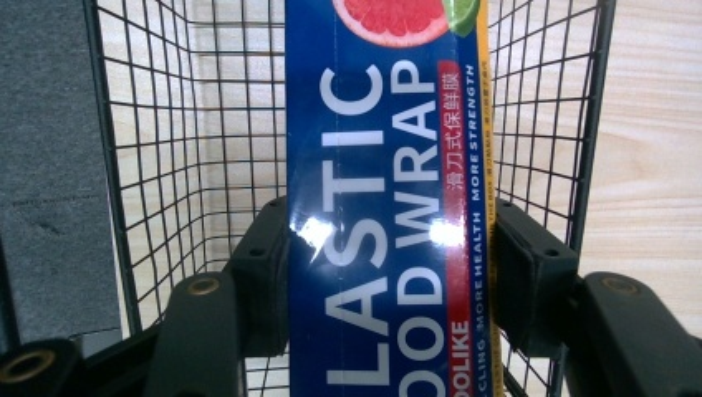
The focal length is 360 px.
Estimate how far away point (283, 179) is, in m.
0.19
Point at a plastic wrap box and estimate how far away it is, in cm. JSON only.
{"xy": [389, 166], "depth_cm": 7.9}
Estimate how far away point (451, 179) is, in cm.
7.9
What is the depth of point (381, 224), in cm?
7.9
